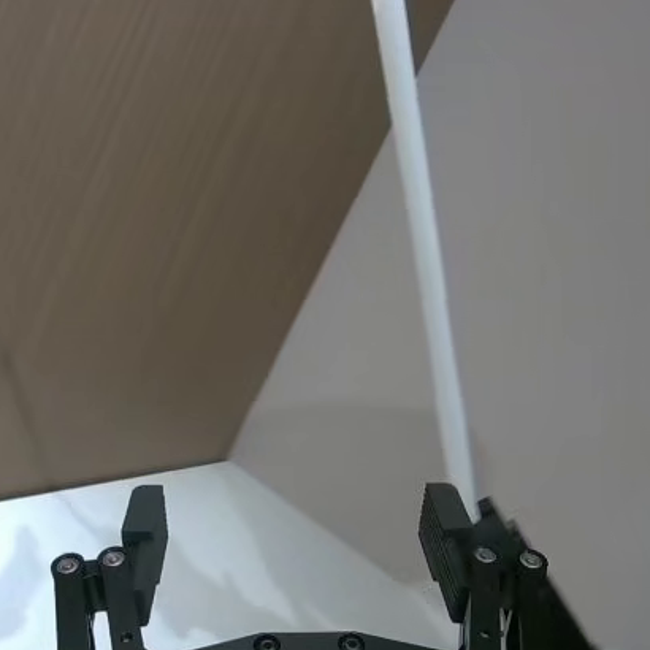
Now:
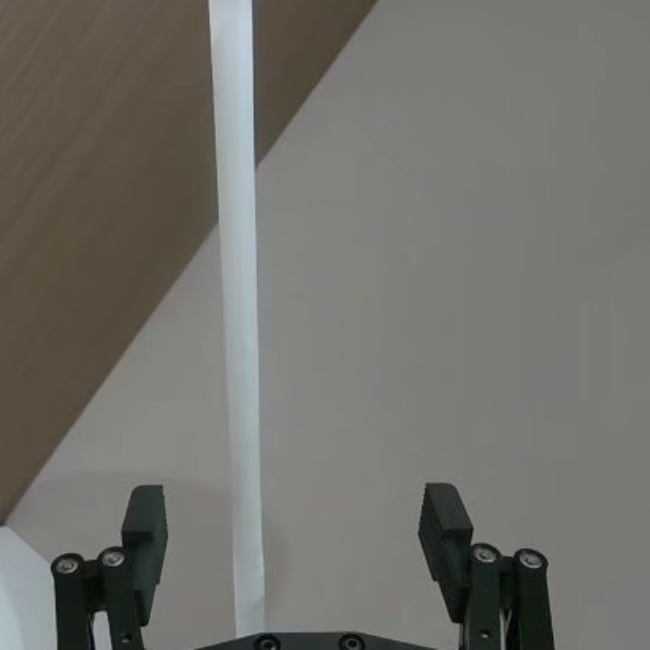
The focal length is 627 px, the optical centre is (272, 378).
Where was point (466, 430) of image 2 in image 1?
out of view
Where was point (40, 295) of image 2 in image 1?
[230, 251]
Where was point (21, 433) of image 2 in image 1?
[230, 377]
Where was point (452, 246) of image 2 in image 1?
[630, 122]
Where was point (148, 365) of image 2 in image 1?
[331, 300]
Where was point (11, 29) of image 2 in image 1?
[178, 20]
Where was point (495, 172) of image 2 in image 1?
out of view
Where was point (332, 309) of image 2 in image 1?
[504, 215]
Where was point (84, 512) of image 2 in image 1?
[293, 441]
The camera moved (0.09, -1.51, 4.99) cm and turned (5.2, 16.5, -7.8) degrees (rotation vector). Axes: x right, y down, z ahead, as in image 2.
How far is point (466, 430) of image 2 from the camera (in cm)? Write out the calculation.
Same point in image 1: out of view, so can't triangulate
Estimated depth: about 58.8 cm
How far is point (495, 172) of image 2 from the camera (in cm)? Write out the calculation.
Same point in image 1: out of view, so can't triangulate
Estimated depth: about 58.6 cm
